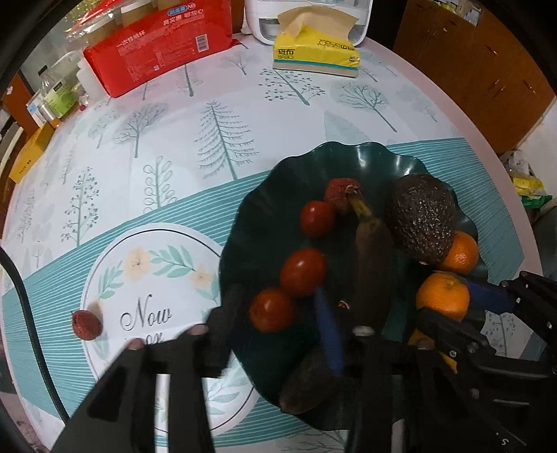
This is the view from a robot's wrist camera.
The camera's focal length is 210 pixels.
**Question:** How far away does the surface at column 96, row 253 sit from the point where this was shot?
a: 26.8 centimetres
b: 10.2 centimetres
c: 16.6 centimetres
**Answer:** c: 16.6 centimetres

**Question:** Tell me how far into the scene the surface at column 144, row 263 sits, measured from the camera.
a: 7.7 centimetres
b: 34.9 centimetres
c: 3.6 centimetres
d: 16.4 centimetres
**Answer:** d: 16.4 centimetres

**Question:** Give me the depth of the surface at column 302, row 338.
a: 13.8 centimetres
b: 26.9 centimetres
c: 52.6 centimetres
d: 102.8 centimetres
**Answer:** a: 13.8 centimetres

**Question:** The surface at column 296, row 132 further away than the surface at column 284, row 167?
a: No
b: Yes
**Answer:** b: Yes

